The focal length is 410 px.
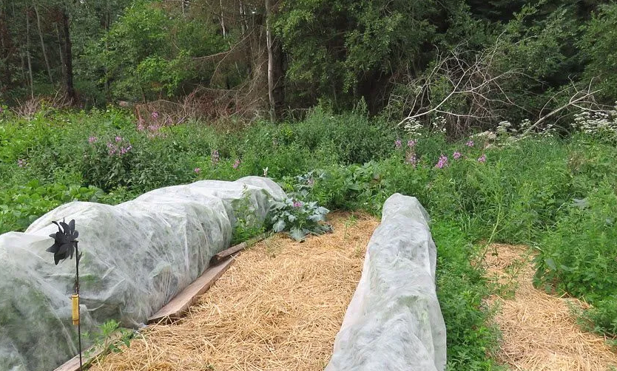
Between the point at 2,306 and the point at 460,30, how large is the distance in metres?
10.6

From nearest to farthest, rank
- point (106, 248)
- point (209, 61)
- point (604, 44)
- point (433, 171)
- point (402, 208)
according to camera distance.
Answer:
point (106, 248), point (604, 44), point (402, 208), point (433, 171), point (209, 61)

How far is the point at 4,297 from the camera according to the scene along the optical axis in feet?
6.05

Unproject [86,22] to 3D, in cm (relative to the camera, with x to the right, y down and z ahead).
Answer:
(-650, -478, 1239)

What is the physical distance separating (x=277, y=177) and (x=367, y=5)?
629 centimetres

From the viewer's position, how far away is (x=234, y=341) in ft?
7.73

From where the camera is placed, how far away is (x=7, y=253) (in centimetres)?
193

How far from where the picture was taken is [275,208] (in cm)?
441

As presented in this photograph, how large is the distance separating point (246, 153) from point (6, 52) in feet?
12.9

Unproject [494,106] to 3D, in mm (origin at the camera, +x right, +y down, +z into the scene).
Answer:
(3986, -1701, 8501)

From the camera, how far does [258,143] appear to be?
6.39 m

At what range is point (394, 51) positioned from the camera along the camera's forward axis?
10105 mm

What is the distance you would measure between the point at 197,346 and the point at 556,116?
8.00 metres

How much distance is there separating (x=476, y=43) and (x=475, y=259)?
8.05m

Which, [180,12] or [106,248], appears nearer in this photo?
[106,248]

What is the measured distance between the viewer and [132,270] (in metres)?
2.53

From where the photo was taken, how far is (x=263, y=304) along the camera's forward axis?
9.23ft

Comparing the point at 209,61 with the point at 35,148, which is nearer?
the point at 35,148

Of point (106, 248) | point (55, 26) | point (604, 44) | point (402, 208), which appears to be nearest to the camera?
point (106, 248)

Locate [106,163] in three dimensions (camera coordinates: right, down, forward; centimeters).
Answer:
(-244, -26, 507)

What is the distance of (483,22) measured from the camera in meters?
11.0

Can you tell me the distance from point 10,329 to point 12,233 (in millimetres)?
479
